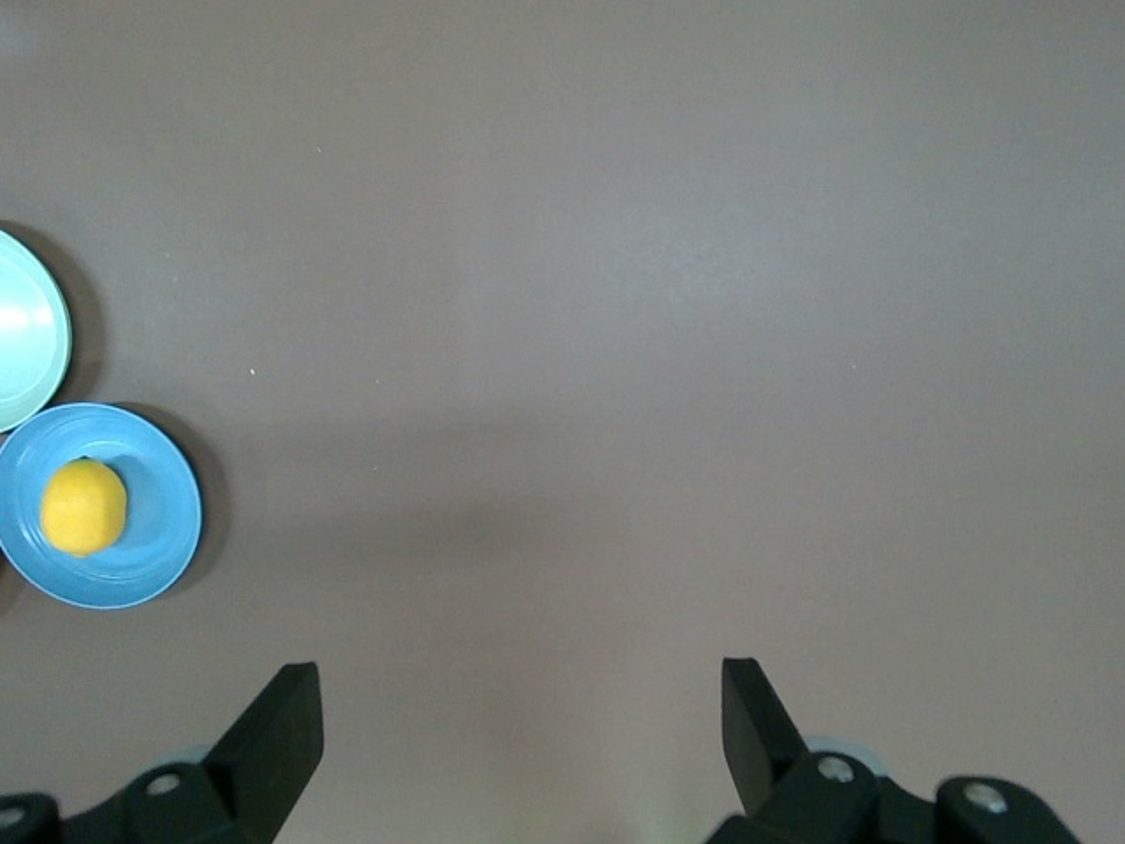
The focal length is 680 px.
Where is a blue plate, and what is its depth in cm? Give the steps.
Pixel: (160, 530)
Edges: (101, 405), (101, 609)
Size in pixels = 609 - 405 = 204 px
Physical size: about 19.7 cm
Distance = focal length * physical size / size in pixels = 680 * 19.7 / 204 = 65.7 cm
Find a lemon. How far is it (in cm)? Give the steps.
Pixel: (81, 507)
Edges: (84, 459), (84, 556)
Size in pixels = 556 - 459 = 97 px
Physical size: about 8.7 cm
Distance = focal length * physical size / size in pixels = 680 * 8.7 / 97 = 61.0 cm
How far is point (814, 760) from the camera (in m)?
0.108
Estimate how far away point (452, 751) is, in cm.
68.9
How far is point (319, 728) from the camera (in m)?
0.148
